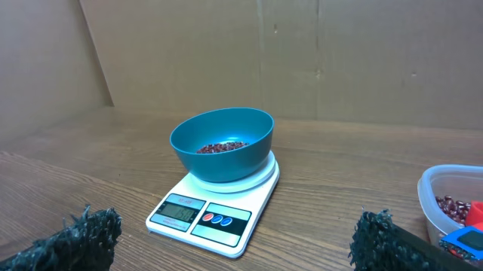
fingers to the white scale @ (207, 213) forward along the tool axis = 19.3 cm.
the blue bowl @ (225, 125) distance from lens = 47.2 cm.
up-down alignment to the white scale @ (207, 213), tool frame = Down: 17.2 cm.
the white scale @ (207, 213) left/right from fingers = Left: 4.6 cm.
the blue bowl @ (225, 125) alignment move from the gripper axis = Left: 3.0 cm, then down: 10.9 cm.
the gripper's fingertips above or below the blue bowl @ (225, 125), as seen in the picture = Below.
